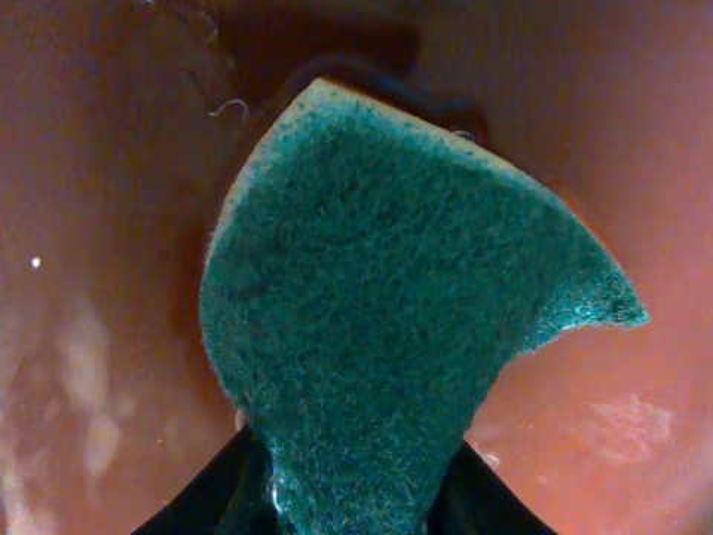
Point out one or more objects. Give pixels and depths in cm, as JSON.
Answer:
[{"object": "green sponge", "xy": [389, 299], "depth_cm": 6.7}]

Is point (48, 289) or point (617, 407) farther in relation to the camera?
point (617, 407)

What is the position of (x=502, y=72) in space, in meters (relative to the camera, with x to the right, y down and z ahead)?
(0.023, -0.031, 0.077)

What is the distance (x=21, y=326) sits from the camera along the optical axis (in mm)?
86

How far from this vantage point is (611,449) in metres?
0.11

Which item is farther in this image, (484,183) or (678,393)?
(678,393)

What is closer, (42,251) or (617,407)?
(42,251)

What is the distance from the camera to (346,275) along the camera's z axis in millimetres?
66

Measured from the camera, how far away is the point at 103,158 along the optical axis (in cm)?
7.7

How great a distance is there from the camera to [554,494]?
4.51 inches

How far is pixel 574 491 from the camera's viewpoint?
0.12 metres

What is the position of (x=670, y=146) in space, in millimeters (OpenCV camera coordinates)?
(56, -22, 86)

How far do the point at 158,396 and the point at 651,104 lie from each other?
0.344 ft

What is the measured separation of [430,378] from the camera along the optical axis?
7.0 cm

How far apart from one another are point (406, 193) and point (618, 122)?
0.05 metres

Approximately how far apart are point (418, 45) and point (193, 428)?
0.272 feet

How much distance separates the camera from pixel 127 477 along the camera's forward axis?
0.10m

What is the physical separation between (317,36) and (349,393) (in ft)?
0.17
